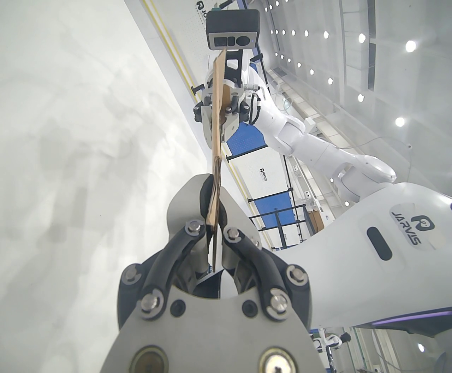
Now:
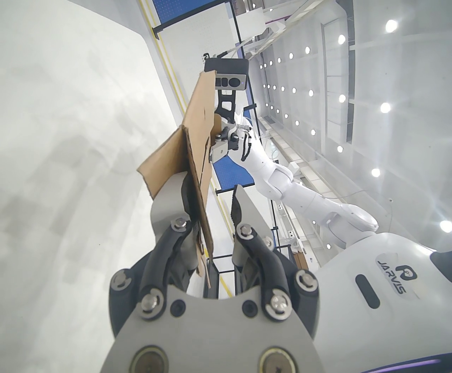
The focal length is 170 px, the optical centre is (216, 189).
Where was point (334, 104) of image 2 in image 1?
[353, 46]
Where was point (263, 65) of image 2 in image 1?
[268, 7]
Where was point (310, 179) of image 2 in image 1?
[328, 135]
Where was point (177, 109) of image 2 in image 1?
[173, 70]
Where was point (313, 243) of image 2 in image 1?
[331, 201]
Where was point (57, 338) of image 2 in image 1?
[67, 300]
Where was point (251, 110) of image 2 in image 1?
[258, 61]
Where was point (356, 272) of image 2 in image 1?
[368, 225]
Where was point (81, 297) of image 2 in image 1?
[87, 262]
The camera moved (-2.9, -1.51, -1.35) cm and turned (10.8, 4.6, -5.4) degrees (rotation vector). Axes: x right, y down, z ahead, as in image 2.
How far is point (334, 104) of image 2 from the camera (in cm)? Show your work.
Match in image 1: (353, 46)
Lens distortion: too large to triangulate
Estimated depth ≈ 446.1 cm
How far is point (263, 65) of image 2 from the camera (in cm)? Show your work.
Match in image 1: (268, 7)
Lens distortion: too large to triangulate
Estimated depth ≈ 600.0 cm
